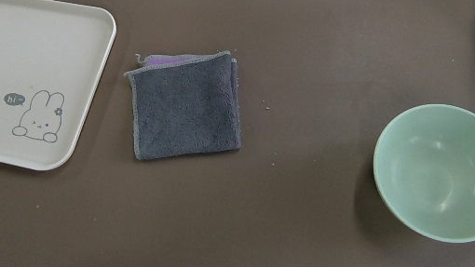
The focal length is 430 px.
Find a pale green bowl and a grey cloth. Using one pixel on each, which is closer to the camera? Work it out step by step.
Pale green bowl: at (444, 166), depth ≈ 45.7 cm
Grey cloth: at (185, 98), depth ≈ 51.5 cm
Depths: 45.7 < 51.5
Closer: pale green bowl
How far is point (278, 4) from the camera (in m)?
0.563
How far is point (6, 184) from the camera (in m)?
0.504
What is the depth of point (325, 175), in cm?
47.7
